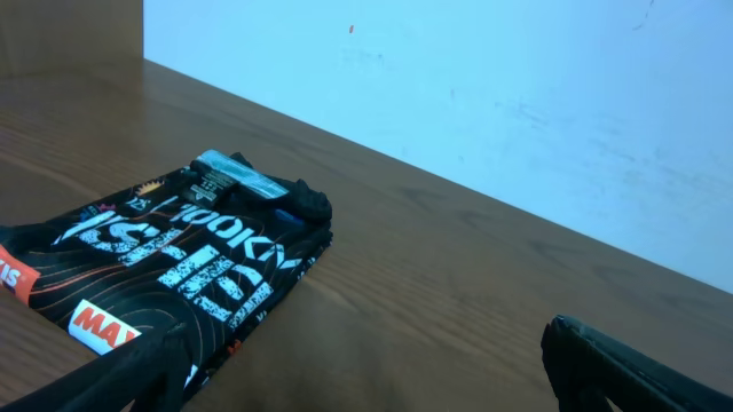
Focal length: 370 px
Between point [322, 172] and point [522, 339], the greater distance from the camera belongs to point [322, 172].
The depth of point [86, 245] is 10.0 in.
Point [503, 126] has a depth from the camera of 21.6 in.
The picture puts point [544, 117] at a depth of 20.9 in.
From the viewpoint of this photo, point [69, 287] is 8.9 in away.
